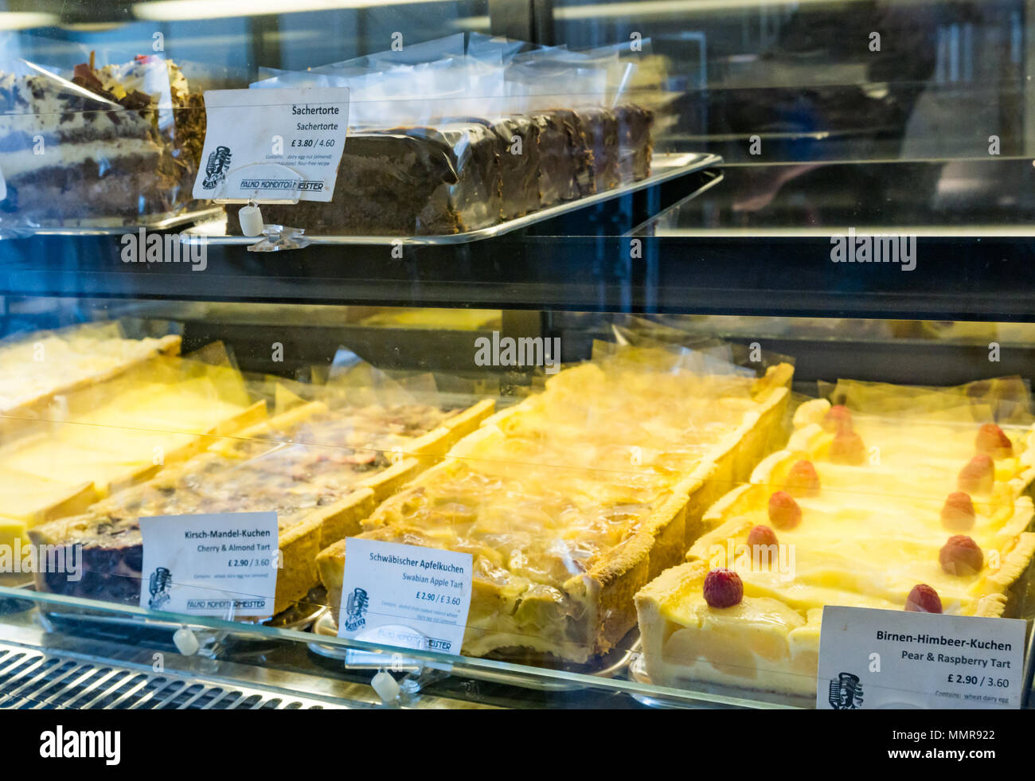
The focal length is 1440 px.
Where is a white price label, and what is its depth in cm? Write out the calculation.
Position in the image: (917, 661)
Endpoints: (820, 657), (1023, 663)
Apparent span = sqrt((1023 - 820)^2 + (663 - 657)^2) = 203 px
Actual span: about 9.7 cm
Distance = focal length * actual span / apparent span = 1440 * 9.7 / 203 = 68.8 cm
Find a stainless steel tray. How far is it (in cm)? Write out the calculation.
Position in the image: (658, 177)
Endpoints: (181, 239), (720, 161)
Apparent span = sqrt((720 - 181)^2 + (239 - 161)^2) = 545 px
Actual span: about 32.4 cm
Distance = focal length * actual span / apparent span = 1440 * 32.4 / 545 = 85.6 cm
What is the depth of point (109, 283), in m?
0.783
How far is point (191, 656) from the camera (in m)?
0.837
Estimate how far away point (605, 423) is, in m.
0.985
